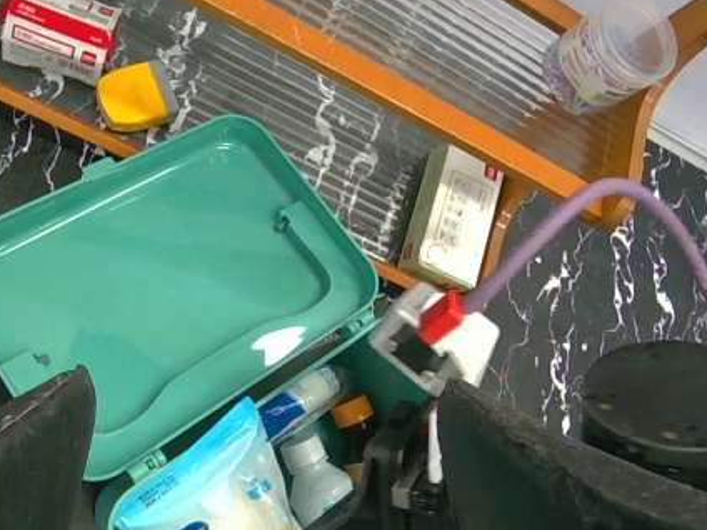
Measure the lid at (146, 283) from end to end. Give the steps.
Real size ≈ 21.5 cm
Opposite edges: (4, 378), (303, 180)
Size in pixels = √((303 - 4)² + (378 - 180)²) = 359 px
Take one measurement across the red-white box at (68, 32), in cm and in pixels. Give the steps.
Real size ≈ 7.8 cm
Opposite edges: (0, 10), (114, 48)
Size in pixels = √((114 - 0)² + (48 - 10)²) = 120 px
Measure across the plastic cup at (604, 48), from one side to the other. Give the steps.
Real size ≈ 5.5 cm
Opposite edges: (582, 19), (636, 91)
Size in pixels = √((636 - 582)² + (91 - 19)²) = 90 px
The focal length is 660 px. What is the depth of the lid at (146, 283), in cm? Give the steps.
Distance from the camera = focal length · real size / size in pixels = 660 · 21.5 / 359 = 39.5 cm
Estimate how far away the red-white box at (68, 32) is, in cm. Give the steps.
Distance from the camera = focal length · real size / size in pixels = 660 · 7.8 / 120 = 42.9 cm
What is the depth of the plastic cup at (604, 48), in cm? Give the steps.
Distance from the camera = focal length · real size / size in pixels = 660 · 5.5 / 90 = 40.3 cm
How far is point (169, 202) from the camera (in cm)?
41.1
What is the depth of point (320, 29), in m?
0.38
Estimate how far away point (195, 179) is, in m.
0.42
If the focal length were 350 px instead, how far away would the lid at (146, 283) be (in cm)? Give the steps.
Distance from the camera = focal length · real size / size in pixels = 350 · 21.5 / 359 = 21.0 cm
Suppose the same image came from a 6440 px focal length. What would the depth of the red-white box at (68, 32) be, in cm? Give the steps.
Distance from the camera = focal length · real size / size in pixels = 6440 · 7.8 / 120 = 418.6 cm
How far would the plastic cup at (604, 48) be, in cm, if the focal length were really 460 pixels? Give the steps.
Distance from the camera = focal length · real size / size in pixels = 460 · 5.5 / 90 = 28.1 cm
